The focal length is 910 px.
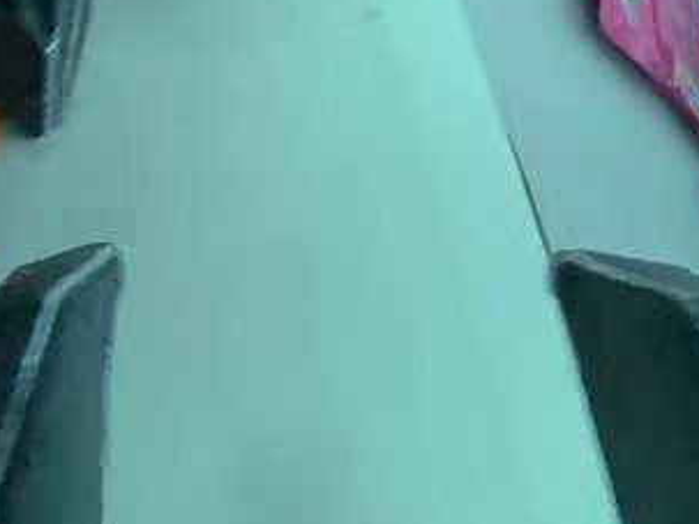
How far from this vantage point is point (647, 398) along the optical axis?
87mm

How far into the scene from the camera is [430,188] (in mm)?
239

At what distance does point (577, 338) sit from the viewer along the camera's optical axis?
10.5 centimetres

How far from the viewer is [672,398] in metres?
0.081

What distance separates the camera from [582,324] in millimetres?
103

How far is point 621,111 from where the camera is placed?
37.9 centimetres

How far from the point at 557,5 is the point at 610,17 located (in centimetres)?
2.7

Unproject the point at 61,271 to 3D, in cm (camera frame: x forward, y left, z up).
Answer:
(8.5, 2.8, -0.1)

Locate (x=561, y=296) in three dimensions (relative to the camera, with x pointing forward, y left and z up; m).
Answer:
(0.111, -0.025, -0.004)

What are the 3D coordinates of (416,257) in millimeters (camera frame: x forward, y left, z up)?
(223, -16, 2)

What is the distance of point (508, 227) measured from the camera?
0.266 m

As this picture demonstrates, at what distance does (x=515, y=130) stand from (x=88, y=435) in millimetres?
225

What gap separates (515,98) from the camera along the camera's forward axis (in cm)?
29.5

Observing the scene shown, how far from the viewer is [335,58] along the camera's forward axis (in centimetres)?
22.3

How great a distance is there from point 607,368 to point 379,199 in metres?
0.126
